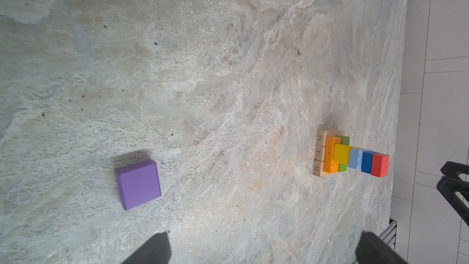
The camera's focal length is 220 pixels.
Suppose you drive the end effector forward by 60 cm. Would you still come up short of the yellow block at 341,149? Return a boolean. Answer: False
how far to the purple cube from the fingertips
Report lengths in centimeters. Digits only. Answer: 13.6
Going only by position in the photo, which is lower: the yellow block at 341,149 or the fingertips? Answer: The fingertips
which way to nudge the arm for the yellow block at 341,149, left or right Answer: right
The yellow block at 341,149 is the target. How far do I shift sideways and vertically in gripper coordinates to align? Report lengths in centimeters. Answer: 13.3 to the right, 11.9 down
